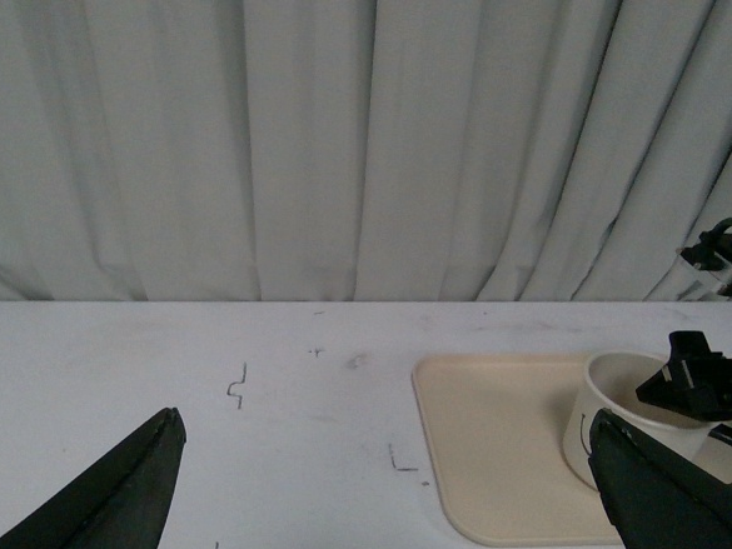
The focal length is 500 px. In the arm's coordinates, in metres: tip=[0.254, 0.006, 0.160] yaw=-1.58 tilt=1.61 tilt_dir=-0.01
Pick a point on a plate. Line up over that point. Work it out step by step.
Plate: pixel (494, 439)
Spot straight below the gripper: below the picture
Gap right in the picture ~ 0.145 m
Gap up in the picture ~ 0.254 m
Picture right, in the arm's axes = (cos(yaw), sin(yaw)) = (cos(-1.58), sin(-1.58)) = (-0.009, -1.000)
Picture up, in the arm's axes = (-sin(yaw), cos(yaw)) = (1.000, -0.009)
Move = gap right * picture right + gap up * picture up = 0.145 * (-0.009, -1.000) + 0.254 * (1.000, -0.009) = (0.253, -0.147) m
Target = tip + move = (0.254, 0.006) + (0.253, -0.147) = (0.507, -0.141) m
Distance to move = sqrt(0.253**2 + (-0.147)**2) = 0.293 m
Lined up to begin with (within 0.02 m)? 0.293 >= 0.02, so no
